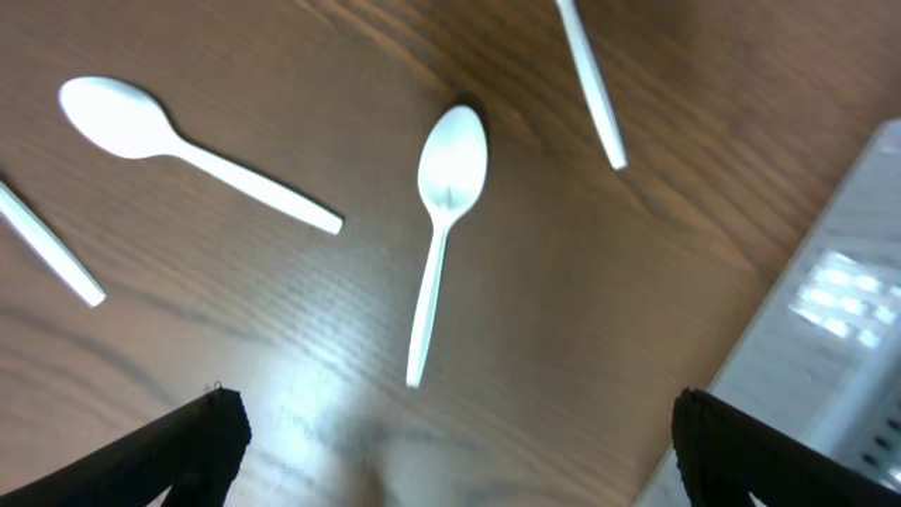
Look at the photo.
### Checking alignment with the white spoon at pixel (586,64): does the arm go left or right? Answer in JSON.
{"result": "right"}

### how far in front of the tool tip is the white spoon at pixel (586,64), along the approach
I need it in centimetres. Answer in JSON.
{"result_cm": 21.3}

